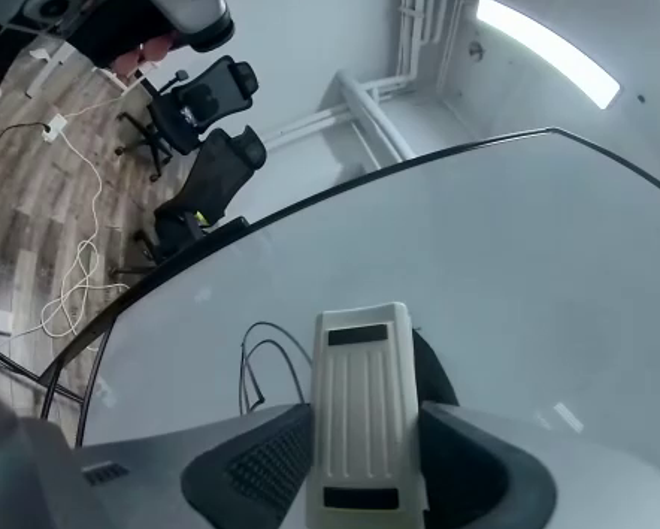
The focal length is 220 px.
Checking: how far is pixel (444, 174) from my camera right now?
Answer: Roughly 251 mm.
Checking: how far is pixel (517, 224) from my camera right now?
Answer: Roughly 158 mm.
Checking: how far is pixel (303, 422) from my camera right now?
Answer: Roughly 80 mm.
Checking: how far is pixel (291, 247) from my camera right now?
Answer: Roughly 249 mm.
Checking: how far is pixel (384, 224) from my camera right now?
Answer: Roughly 219 mm.
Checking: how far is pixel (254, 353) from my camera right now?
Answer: Roughly 167 mm.
